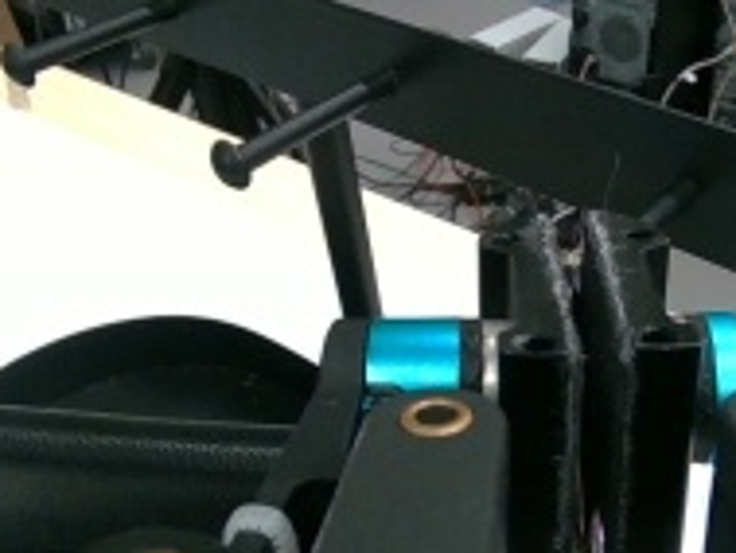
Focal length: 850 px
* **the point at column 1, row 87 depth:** 67.2 cm
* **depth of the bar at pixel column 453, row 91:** 16.2 cm
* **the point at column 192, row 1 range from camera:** 20.4 cm
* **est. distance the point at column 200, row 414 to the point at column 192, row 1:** 19.6 cm
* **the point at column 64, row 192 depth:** 51.2 cm
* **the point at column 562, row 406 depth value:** 8.1 cm
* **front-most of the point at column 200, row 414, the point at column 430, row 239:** The point at column 200, row 414
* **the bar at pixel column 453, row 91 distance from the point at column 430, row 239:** 29.0 cm
